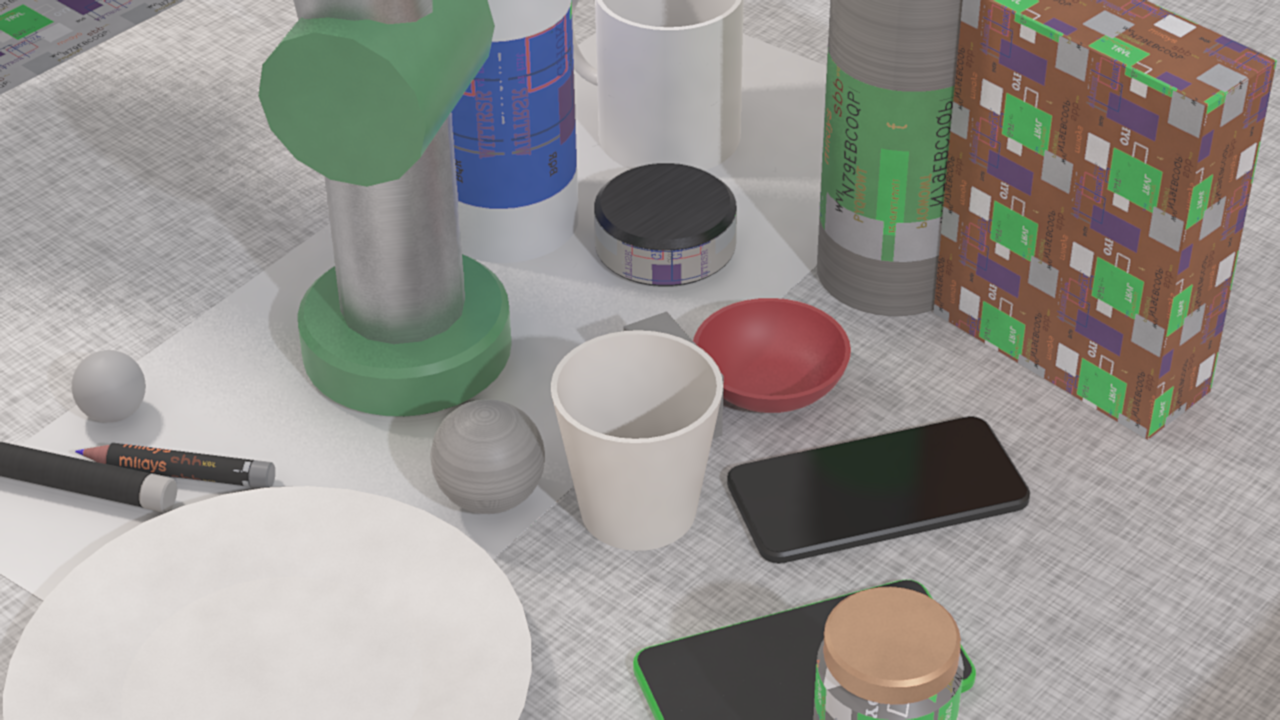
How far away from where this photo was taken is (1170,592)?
3.796ft

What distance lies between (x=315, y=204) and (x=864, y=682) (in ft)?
1.916

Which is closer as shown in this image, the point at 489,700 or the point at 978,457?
the point at 489,700

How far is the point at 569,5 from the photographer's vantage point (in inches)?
50.99

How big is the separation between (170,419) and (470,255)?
213 millimetres

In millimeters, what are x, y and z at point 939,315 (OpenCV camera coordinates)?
(173, -26, 1325)

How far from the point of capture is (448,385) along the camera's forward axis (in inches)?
49.34

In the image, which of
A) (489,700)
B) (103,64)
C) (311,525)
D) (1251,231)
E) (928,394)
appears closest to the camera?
(489,700)

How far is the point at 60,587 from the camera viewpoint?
1.143 metres

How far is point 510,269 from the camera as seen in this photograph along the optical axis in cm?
136.4

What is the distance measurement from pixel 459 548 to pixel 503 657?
7.8cm

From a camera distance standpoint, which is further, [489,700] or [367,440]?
[367,440]

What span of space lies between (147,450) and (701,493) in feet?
0.973

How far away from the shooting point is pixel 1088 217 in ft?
3.931

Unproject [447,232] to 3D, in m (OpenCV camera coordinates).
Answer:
(-0.103, -0.069, 1.231)

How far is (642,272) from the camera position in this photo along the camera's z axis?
4.398ft

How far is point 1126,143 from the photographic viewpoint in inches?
45.42
